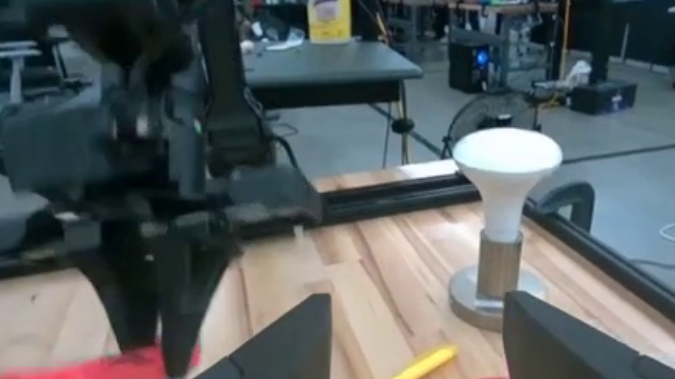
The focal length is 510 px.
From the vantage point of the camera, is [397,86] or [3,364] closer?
[3,364]

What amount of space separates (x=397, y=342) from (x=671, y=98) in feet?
16.84

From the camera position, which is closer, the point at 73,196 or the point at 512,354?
the point at 512,354

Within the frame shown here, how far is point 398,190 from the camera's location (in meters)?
0.75

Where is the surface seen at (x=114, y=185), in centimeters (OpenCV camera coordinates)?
(-10.4, -0.1, 24.3)

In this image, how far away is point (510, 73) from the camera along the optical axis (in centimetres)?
514.7

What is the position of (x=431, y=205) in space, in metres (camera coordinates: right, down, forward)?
(0.137, 0.024, 0.723)

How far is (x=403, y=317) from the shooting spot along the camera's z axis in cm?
49.0

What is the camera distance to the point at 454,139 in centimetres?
290.2

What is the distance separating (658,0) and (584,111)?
1433 millimetres

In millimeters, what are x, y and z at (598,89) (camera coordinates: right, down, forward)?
(2178, -837, 4113)

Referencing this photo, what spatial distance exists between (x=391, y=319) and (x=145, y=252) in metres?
0.27

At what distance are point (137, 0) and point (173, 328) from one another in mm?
156

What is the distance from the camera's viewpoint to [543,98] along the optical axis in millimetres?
4469

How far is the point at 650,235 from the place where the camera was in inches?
89.19

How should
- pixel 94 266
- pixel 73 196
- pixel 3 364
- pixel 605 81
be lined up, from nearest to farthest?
pixel 73 196, pixel 94 266, pixel 3 364, pixel 605 81

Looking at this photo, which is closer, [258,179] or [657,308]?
[258,179]

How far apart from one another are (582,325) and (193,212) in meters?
0.22

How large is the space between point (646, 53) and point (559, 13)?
1137 mm

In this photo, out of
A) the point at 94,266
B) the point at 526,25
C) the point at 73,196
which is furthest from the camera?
the point at 526,25

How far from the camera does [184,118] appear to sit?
279mm

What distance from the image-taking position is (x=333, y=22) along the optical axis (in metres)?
1.31

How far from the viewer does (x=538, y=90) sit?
176.66 inches
